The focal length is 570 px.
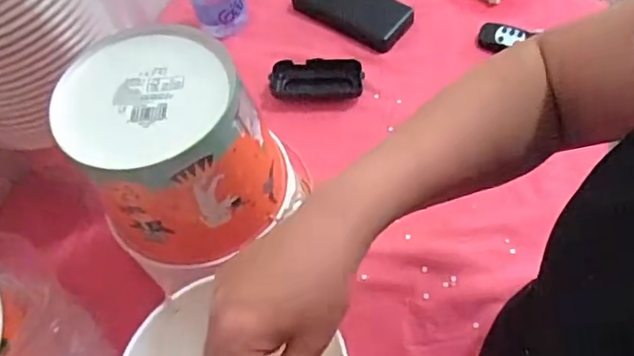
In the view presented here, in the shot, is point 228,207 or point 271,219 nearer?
point 228,207

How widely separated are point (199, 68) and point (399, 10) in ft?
1.249

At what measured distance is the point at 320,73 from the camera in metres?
0.687

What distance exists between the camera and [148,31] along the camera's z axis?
45.5cm

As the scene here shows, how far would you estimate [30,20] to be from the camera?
1.434 ft

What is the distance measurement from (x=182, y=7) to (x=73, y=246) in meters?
0.354

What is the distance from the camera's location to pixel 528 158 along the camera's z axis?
383 mm

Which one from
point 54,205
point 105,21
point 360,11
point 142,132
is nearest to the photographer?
point 142,132

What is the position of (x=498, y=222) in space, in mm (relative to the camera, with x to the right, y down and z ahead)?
(186, 46, 577)

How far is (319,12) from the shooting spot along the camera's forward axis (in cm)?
77.1

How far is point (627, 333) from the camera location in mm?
409

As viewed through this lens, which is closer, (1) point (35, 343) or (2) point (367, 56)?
(1) point (35, 343)

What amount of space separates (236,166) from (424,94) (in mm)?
321

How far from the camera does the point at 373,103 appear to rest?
0.671 metres

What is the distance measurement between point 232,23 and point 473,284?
1.451ft

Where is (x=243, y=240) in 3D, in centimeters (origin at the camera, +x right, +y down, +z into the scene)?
(-6.2, 5.2, 49.1)

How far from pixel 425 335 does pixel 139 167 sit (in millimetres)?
305

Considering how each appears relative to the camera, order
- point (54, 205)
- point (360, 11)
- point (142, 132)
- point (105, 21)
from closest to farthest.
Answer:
point (142, 132) → point (105, 21) → point (54, 205) → point (360, 11)

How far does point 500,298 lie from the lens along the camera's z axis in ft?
1.765

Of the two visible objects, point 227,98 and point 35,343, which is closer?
point 227,98

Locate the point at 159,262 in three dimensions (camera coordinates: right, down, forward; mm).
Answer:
(-129, 70, 490)

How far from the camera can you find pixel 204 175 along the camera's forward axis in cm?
40.9

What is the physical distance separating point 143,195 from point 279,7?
44.6 cm
